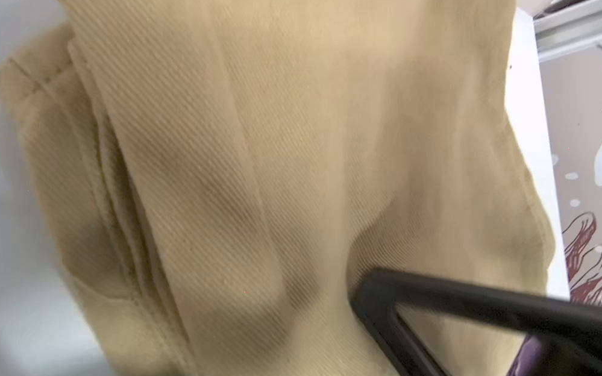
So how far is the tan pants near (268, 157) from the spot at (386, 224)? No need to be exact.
Roughly 6 cm in a straight line.
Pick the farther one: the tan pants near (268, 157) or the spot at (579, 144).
That's the spot at (579, 144).
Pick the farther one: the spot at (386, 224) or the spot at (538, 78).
Probably the spot at (538, 78).
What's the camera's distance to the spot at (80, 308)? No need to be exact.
I'd estimate 11 cm.
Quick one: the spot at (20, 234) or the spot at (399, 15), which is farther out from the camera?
The spot at (399, 15) is farther.
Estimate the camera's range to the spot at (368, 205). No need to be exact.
Somewhere near 15 cm.
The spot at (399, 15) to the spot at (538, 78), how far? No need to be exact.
39 cm or so.
